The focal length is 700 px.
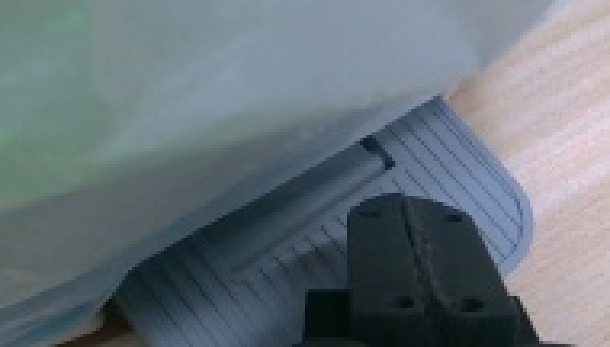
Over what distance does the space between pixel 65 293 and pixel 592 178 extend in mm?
101

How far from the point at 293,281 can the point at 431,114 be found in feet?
0.158

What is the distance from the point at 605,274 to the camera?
0.410ft

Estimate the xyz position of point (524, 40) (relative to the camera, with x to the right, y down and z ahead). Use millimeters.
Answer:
(51, -30, 160)

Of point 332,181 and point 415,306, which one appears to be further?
point 332,181

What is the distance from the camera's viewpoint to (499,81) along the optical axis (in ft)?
0.499

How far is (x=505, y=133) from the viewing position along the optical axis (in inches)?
5.67

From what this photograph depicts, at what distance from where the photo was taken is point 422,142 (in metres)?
0.132

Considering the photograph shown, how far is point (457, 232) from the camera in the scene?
0.093 m

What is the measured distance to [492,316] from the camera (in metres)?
0.073

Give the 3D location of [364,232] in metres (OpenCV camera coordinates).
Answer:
(0.008, 0.008, 0.094)

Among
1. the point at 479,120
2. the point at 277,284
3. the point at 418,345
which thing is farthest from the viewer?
the point at 479,120

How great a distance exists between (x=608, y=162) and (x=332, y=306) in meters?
0.081

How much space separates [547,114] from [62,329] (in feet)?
0.341

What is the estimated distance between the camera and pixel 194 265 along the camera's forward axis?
0.123m

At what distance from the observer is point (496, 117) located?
0.481 feet

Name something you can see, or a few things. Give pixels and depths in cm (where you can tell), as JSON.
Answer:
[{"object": "bag", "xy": [69, 46]}, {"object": "ribbed grey pedal", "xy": [309, 258], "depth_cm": 11.5}]
